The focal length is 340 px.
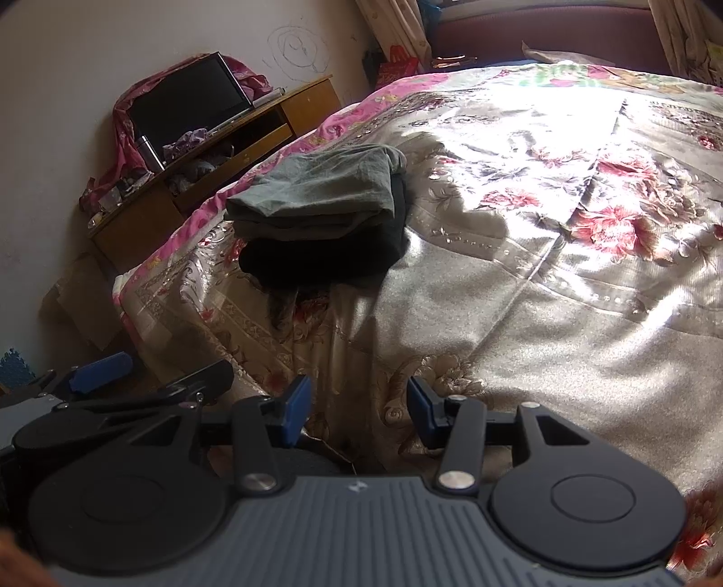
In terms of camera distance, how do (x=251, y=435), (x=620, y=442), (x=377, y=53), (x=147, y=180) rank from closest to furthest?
(x=251, y=435) → (x=620, y=442) → (x=147, y=180) → (x=377, y=53)

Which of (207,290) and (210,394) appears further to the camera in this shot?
(207,290)

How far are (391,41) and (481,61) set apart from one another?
682 millimetres

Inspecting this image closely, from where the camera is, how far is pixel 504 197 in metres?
0.36

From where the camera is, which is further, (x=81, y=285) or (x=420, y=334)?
(x=81, y=285)

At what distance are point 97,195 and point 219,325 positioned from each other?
134.0 cm

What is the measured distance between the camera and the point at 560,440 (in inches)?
2.70

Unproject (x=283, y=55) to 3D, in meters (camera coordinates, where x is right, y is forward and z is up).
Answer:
(-0.475, 1.701, 1.600)

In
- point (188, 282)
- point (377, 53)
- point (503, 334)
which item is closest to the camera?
point (503, 334)

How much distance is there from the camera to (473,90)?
2.577 feet

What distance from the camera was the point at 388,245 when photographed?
339 millimetres

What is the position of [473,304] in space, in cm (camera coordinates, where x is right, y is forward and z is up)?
(9.3, 25.9, -0.1)

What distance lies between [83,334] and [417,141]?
1.70m

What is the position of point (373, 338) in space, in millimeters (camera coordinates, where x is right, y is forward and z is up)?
(14, 275, -28)

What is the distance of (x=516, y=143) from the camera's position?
1.509ft

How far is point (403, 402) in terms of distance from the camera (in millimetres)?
233

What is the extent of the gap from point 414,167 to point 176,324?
16.13 inches

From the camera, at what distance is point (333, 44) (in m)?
1.92

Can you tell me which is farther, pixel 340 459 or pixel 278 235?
pixel 278 235

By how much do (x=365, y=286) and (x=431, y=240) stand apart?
3.43 inches

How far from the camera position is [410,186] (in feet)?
1.43

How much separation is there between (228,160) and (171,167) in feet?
0.78

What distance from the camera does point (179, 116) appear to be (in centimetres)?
130.0
